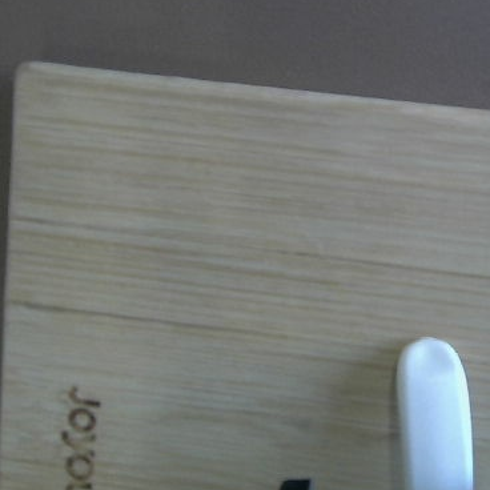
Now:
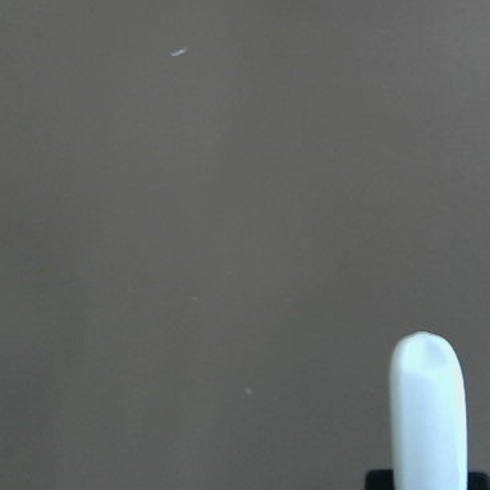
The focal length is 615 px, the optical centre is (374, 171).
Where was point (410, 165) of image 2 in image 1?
out of view
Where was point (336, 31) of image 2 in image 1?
out of view
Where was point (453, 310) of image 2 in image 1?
out of view
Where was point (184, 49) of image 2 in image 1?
out of view
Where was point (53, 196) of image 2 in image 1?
out of view
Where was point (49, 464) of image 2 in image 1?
out of view
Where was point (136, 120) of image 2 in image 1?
out of view
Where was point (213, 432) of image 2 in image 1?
out of view
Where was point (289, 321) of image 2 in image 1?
out of view
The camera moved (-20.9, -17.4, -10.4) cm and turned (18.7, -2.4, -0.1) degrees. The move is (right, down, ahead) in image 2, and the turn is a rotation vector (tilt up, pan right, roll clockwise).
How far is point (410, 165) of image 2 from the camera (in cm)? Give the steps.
Same point in image 1: out of view, so can't triangulate
Estimated depth ≈ 34.0 cm
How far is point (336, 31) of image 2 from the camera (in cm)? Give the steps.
Same point in image 1: out of view, so can't triangulate
Estimated depth ≈ 36.3 cm
